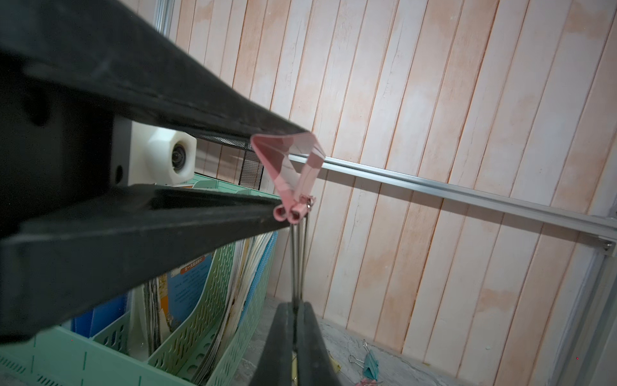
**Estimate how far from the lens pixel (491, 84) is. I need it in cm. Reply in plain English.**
About 50.1 centimetres from the camera.

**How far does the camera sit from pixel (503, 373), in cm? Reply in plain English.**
Pixel (503, 373) sits about 49.5 centimetres away.

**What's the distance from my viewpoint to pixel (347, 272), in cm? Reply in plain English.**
The depth is 59.2 centimetres.

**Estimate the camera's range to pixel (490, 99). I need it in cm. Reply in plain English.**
It's 50.2 centimetres away.

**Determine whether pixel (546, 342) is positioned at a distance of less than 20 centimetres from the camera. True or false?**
False.

